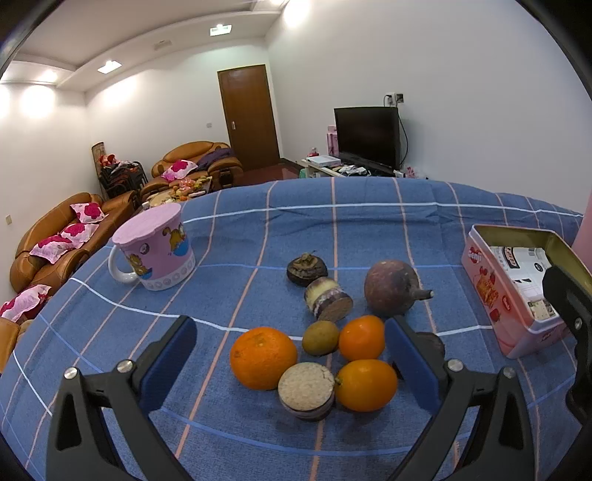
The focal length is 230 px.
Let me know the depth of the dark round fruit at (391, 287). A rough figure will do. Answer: about 16cm
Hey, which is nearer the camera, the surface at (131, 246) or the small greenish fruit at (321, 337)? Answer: the small greenish fruit at (321, 337)
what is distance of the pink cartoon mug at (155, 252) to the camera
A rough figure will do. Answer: about 23cm
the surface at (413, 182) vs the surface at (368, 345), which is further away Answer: the surface at (413, 182)
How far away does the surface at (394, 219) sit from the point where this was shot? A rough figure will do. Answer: about 26cm
